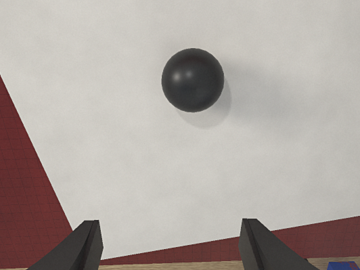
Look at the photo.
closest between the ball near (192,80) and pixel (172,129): The ball near (192,80)
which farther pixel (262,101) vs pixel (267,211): Pixel (267,211)
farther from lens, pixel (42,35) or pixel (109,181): Pixel (109,181)
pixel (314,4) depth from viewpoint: 10 inches
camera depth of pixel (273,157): 13 inches
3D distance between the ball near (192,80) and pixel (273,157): 6 inches
